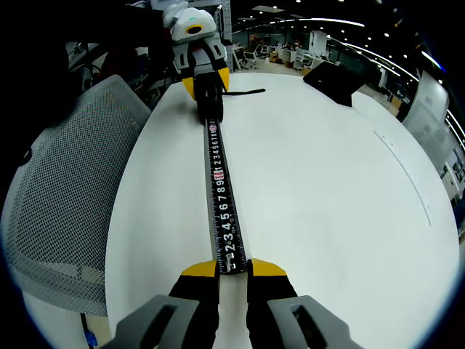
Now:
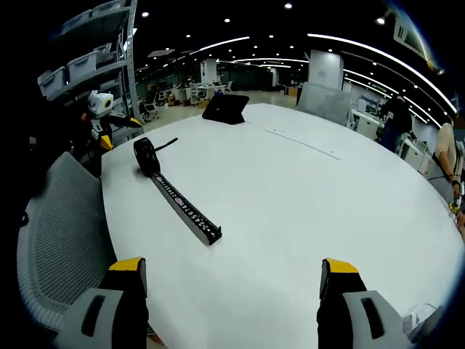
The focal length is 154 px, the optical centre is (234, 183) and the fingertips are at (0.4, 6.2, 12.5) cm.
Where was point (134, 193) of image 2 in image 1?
[178, 139]
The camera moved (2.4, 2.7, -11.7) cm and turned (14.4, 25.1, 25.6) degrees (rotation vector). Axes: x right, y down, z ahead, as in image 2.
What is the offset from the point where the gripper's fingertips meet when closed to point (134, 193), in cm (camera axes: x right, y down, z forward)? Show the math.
Same point in image 1: (178, 139)
Lens distortion: too large to triangulate
Depth by eye ~ 27.8 cm
Right of the camera ~ -21.1 cm
Down from the camera ~ 2.1 cm
From the fingertips = (right, down, depth) - fingertips = (-21.1, 2.1, 27.8) - (0.4, 6.2, 12.5) = (-21.5, -4.1, 15.3) cm
If I closed now, would that point be between the fingertips? no
